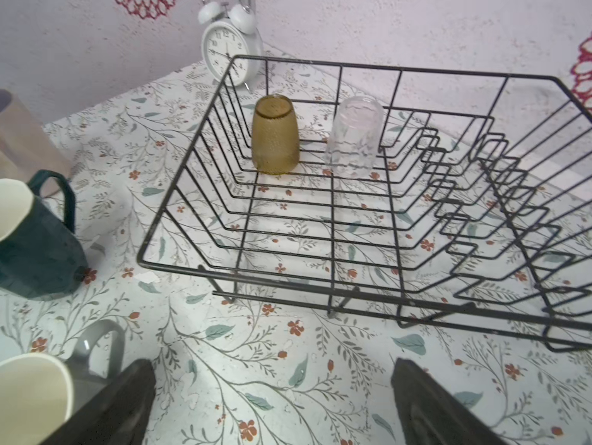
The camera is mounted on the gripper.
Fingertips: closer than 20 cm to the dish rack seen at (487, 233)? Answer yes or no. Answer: No
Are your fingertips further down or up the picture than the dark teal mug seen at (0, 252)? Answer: Down
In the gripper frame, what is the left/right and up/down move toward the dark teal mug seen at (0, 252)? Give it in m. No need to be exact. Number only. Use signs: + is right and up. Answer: (-0.23, -0.03)
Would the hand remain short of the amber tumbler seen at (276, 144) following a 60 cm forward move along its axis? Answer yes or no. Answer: No
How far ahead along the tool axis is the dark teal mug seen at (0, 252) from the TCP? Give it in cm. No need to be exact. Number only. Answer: 12
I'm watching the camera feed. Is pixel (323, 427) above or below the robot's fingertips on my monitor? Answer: Below
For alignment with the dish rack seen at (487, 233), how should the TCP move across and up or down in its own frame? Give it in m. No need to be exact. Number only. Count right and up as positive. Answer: (0.29, -0.07)
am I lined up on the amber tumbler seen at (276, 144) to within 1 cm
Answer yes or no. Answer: No
